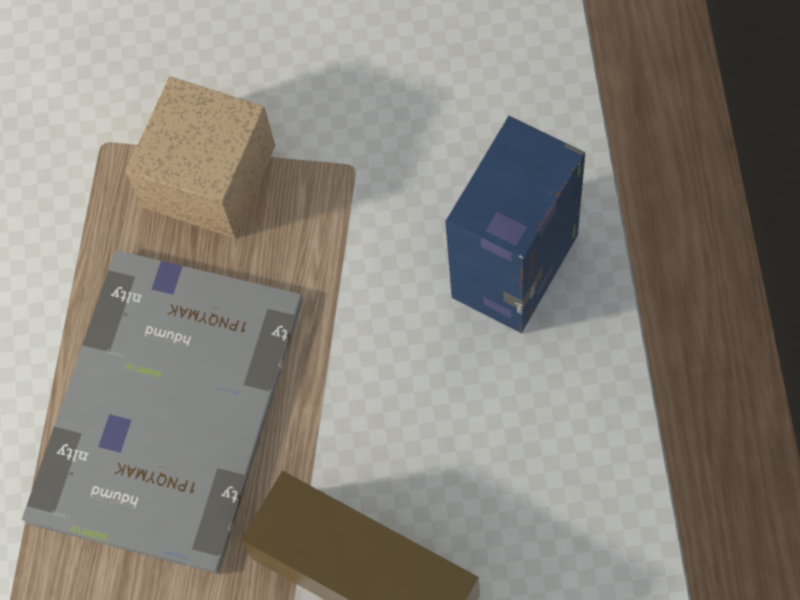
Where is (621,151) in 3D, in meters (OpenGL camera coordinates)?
(0.301, 0.202, -2.525)

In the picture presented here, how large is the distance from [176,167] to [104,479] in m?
0.249

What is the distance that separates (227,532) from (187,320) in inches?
6.94

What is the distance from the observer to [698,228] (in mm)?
2480

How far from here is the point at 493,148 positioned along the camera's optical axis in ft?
4.445

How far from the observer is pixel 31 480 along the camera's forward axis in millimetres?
1454

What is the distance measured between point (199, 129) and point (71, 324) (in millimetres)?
190

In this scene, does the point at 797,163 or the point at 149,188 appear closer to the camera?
the point at 149,188

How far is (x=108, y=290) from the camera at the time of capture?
4.897 ft

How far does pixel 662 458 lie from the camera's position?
4.698 ft

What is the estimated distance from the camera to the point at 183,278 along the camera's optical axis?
58.77 inches

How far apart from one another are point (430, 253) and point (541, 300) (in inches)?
3.85

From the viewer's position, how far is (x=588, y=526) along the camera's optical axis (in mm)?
1417

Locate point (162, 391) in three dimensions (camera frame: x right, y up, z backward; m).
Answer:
(-0.187, -0.072, -1.460)

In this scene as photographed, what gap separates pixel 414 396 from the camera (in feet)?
4.791

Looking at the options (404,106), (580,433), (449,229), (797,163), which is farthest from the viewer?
(797,163)

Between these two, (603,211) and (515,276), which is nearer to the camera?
(515,276)
